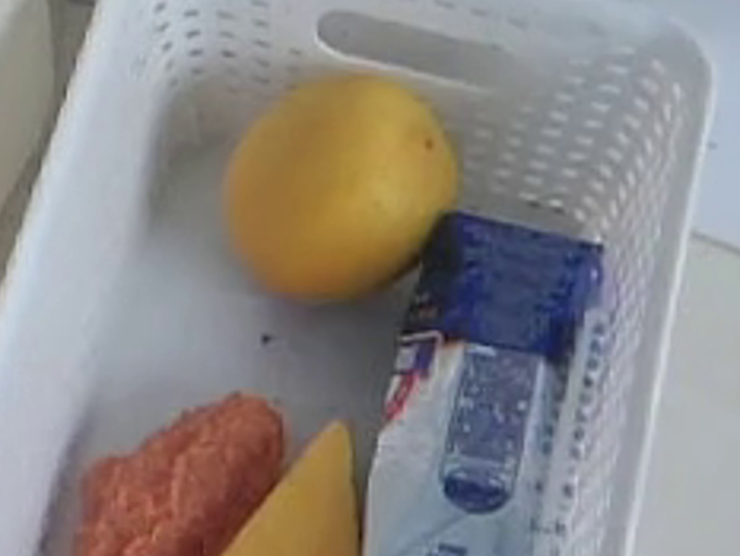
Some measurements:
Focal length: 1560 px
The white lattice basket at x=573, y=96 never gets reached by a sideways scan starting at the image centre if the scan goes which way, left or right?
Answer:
left
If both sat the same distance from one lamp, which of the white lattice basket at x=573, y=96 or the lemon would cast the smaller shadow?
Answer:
the lemon
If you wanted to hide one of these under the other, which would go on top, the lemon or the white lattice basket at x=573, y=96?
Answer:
the white lattice basket
